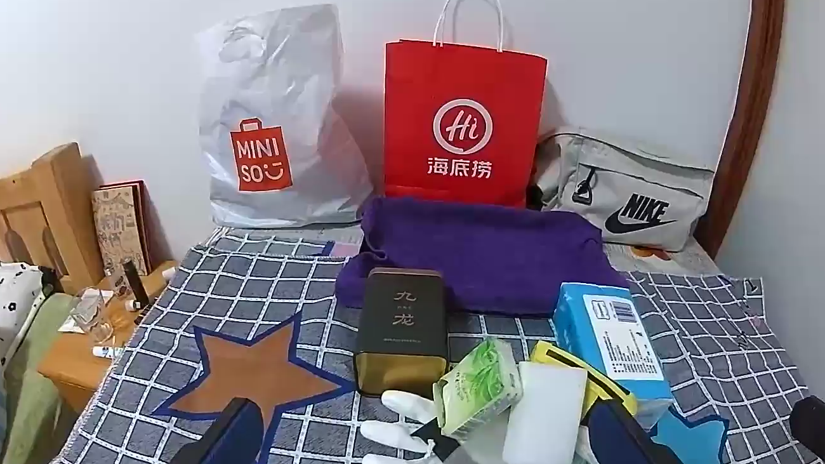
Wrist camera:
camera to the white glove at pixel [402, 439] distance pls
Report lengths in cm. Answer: 30.1
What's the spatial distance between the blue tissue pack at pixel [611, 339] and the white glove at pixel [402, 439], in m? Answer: 0.218
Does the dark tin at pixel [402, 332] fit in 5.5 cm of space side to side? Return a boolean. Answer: False
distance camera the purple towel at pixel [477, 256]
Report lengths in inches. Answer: 21.1
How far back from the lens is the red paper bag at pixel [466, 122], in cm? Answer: 52.3
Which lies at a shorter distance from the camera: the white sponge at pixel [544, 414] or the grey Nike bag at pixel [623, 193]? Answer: white sponge
